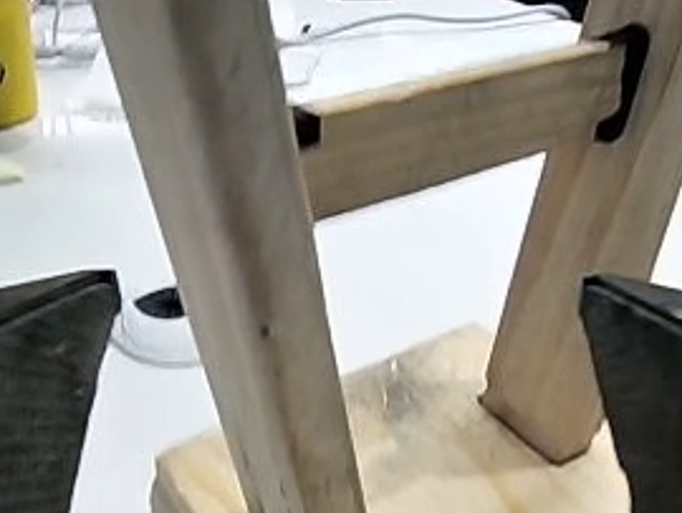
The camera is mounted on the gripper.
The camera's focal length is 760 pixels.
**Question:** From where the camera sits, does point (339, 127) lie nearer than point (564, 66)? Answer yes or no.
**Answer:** Yes.

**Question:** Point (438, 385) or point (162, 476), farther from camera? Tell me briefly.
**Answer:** Of the two, point (438, 385) and point (162, 476), the farther is point (438, 385).

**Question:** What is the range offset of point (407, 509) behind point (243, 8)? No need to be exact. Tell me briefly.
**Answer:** Relative to point (243, 8), point (407, 509) is further back by 11 centimeters.

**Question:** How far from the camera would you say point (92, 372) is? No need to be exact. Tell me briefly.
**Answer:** From the viewpoint of this photo, point (92, 372) is 9 centimeters away.

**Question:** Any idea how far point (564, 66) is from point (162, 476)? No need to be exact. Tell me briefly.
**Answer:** distance from point (564, 66) to point (162, 476) is roughly 16 centimeters

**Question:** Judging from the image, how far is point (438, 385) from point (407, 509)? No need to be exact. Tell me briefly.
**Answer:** Point (438, 385) and point (407, 509) are 6 centimeters apart.

